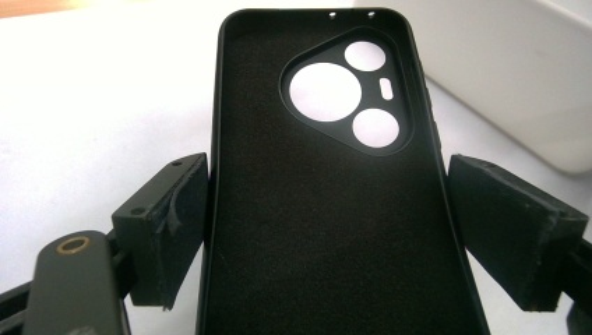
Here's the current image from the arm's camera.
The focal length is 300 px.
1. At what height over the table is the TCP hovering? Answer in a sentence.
I'd estimate 69 millimetres.
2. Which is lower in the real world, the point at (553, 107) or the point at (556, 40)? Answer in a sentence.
It's the point at (553, 107).
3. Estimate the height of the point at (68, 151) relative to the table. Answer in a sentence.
Its height is 0 millimetres.
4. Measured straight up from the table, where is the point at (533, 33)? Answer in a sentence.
Its height is 76 millimetres.
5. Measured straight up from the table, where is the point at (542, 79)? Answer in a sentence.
Its height is 54 millimetres.
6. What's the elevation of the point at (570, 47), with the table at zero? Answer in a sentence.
It's 79 millimetres up.
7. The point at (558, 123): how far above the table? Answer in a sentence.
It's 35 millimetres up.
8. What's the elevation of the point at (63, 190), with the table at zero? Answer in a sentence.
It's 0 millimetres up.
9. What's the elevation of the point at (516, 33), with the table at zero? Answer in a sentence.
Its height is 71 millimetres.
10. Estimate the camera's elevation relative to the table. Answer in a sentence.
The camera is at 155 millimetres.
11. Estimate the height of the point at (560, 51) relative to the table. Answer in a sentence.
It's 74 millimetres up.
